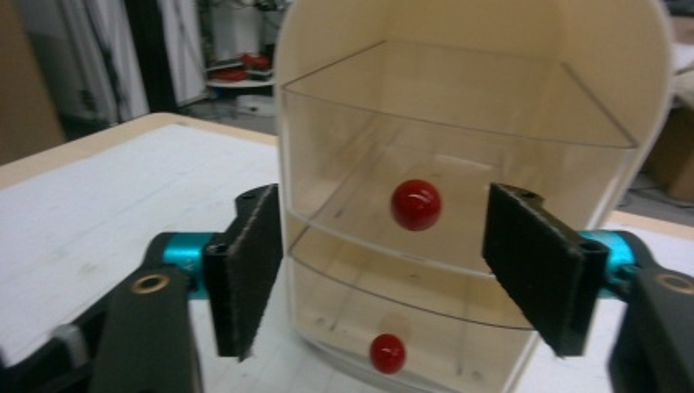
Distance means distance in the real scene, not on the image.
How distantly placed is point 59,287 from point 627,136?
34.0cm

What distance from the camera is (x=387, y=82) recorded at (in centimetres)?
26.9

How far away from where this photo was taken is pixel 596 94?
0.15 m

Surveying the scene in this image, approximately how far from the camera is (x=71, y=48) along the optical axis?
5.432 ft

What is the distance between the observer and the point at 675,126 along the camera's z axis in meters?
1.69

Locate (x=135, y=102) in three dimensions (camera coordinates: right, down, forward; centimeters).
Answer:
(-69.7, -30.8, 116.5)

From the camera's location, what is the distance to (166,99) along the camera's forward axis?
1.24 m

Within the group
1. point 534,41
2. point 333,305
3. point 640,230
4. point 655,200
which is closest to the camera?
point 333,305

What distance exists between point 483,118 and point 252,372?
22.5 cm

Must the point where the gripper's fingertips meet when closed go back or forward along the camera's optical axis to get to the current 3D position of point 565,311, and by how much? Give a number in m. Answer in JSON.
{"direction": "back", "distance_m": 0.039}

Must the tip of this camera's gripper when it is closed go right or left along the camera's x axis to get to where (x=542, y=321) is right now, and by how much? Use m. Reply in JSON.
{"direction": "right", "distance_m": 0.036}

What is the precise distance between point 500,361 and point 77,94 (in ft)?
7.39

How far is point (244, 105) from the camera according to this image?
2.65 meters

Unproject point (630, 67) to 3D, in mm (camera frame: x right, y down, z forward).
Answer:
(97, -44, 120)

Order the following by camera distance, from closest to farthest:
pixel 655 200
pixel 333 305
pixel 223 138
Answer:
pixel 333 305 → pixel 223 138 → pixel 655 200

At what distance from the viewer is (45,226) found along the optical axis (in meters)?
0.31

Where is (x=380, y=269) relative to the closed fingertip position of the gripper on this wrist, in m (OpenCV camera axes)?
(0.016, 0.048, 0.152)

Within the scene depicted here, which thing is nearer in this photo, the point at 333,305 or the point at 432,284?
the point at 333,305

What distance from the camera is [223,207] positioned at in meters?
0.35

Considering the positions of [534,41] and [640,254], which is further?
[534,41]

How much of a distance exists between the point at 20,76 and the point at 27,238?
1.60 meters

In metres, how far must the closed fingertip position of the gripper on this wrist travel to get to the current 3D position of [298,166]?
0.06

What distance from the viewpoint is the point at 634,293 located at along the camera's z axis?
65 mm

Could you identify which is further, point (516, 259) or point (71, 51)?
point (71, 51)

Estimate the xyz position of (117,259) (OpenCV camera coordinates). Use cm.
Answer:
(-18.3, 5.1, 28.2)

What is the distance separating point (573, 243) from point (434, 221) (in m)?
0.05

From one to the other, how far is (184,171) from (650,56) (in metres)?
0.41
